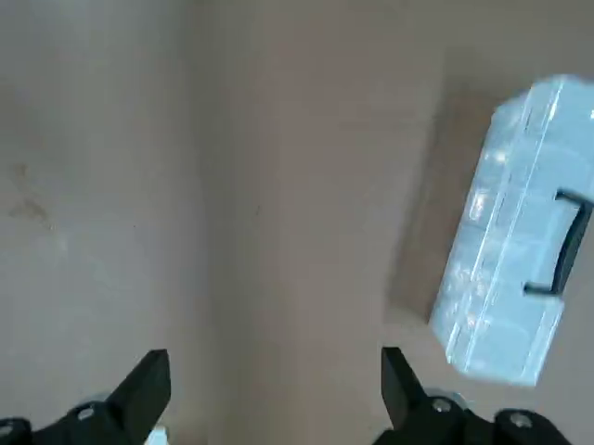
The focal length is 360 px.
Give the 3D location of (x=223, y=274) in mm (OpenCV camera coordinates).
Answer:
(-117, 79, 559)

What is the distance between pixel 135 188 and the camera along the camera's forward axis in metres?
0.545

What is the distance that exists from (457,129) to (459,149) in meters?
0.029

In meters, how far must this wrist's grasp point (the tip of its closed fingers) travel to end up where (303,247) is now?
0.393

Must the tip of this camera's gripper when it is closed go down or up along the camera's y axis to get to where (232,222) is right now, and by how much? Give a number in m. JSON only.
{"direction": "up", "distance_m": 0.056}

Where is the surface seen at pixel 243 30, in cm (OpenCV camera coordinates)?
(-7.7, -27.6, 50.7)

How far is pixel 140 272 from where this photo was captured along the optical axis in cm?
56.4

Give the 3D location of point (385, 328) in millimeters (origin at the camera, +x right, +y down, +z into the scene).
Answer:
(137, 164, 562)

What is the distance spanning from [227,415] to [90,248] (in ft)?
1.153

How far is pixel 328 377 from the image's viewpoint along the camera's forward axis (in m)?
0.577

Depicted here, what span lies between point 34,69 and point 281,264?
46.6 cm

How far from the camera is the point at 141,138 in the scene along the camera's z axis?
0.534m

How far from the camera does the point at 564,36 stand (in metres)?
0.492

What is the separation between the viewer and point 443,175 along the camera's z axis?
1.722 feet

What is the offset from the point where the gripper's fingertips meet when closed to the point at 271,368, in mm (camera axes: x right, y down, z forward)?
(-35, 179, 423)

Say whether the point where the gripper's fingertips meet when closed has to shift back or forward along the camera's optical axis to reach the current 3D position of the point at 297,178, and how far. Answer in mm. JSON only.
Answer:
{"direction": "forward", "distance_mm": 378}

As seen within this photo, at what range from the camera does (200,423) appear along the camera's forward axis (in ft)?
1.959

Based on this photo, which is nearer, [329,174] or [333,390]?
[329,174]

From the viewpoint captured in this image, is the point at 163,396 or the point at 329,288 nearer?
the point at 163,396

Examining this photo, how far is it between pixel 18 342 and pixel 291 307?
0.459 m

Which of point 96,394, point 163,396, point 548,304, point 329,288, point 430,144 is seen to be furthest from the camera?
point 96,394

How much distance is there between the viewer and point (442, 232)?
53.7 centimetres

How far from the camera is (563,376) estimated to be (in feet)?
1.841

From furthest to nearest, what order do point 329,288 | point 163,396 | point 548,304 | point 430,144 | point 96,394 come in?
point 96,394
point 329,288
point 430,144
point 548,304
point 163,396

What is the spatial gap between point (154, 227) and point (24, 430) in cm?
48.6

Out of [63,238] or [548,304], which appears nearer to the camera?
[548,304]
